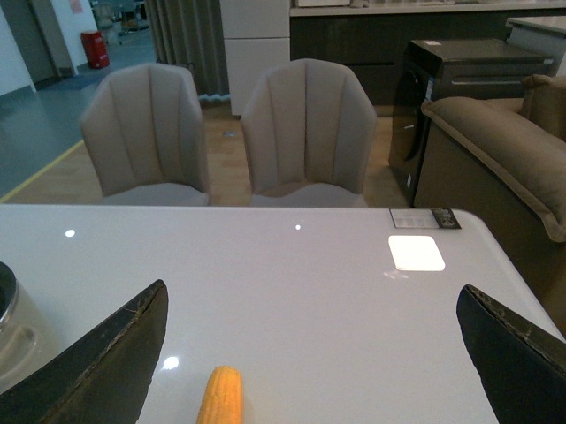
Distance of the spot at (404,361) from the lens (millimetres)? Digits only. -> 473
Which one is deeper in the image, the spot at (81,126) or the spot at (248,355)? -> spot at (81,126)
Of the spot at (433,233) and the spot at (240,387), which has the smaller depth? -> spot at (240,387)
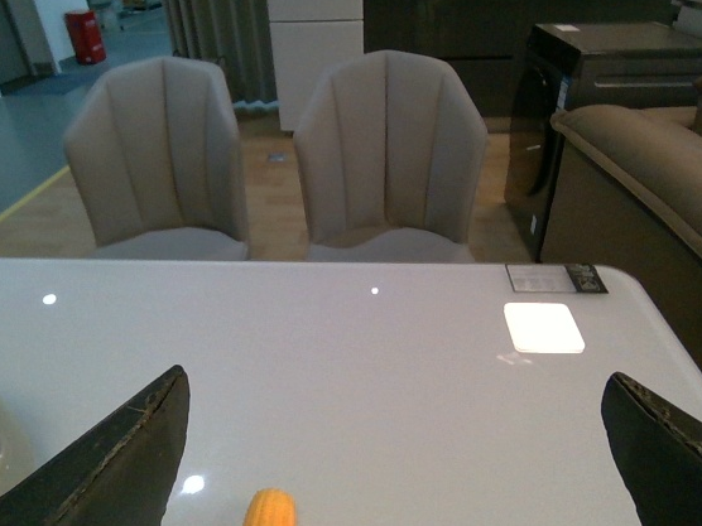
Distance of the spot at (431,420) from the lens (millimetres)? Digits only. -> 534
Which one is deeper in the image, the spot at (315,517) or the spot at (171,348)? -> spot at (171,348)
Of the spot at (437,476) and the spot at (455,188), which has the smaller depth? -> spot at (437,476)
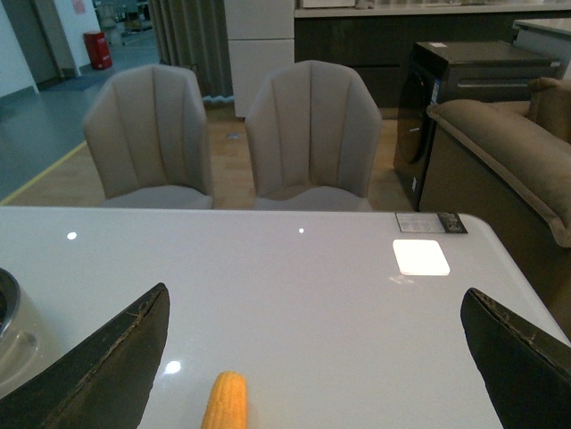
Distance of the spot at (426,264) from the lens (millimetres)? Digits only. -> 649
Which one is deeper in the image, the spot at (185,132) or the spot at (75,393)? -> spot at (185,132)
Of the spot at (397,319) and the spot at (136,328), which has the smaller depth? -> spot at (136,328)
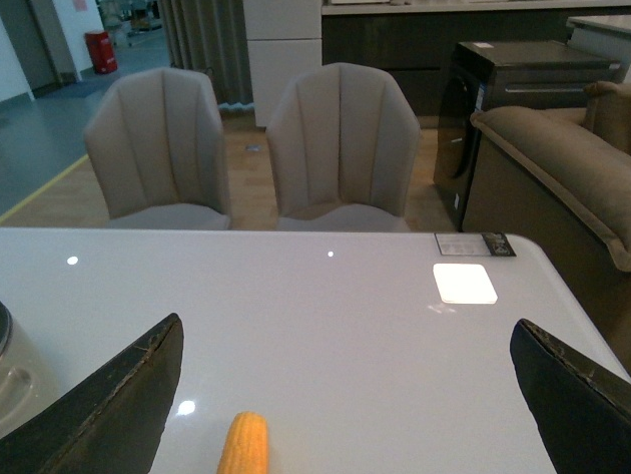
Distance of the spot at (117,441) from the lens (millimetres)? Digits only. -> 72
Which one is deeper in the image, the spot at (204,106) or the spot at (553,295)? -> spot at (204,106)
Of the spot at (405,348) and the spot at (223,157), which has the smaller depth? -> spot at (405,348)
